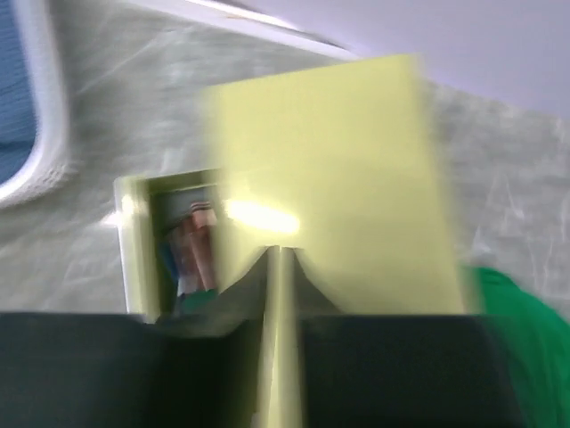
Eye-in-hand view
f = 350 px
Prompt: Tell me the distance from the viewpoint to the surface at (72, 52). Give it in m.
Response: 0.426 meters

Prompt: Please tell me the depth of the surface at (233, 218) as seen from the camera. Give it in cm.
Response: 22.2 centimeters

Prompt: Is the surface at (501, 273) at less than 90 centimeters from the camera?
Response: yes

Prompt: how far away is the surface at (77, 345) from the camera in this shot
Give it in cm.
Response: 3.2 centimeters

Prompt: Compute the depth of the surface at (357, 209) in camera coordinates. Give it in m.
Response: 0.217 meters

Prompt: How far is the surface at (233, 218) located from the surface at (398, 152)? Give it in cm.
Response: 11.2 centimeters

